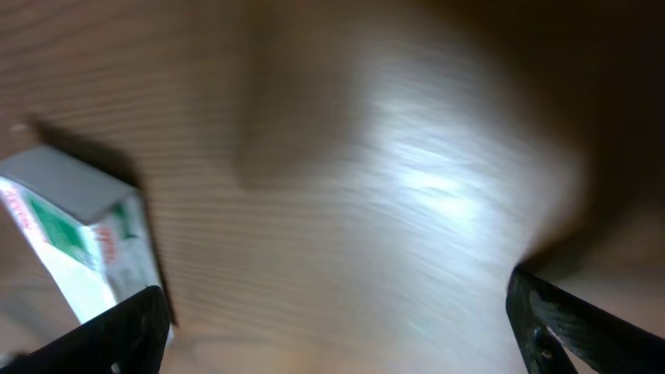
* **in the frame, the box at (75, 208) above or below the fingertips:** above
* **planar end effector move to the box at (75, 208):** left 90 mm; up 15 mm
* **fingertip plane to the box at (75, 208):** 32 mm
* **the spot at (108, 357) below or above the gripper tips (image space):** below
